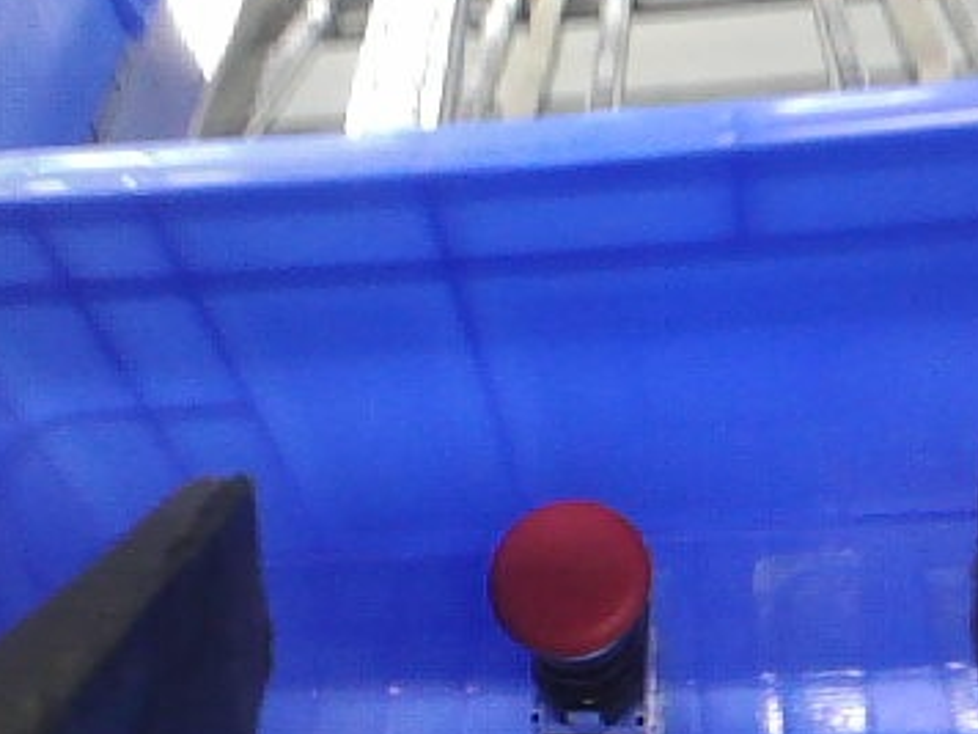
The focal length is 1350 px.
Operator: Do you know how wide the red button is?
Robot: 1.5in
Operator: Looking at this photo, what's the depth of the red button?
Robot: 12.6in
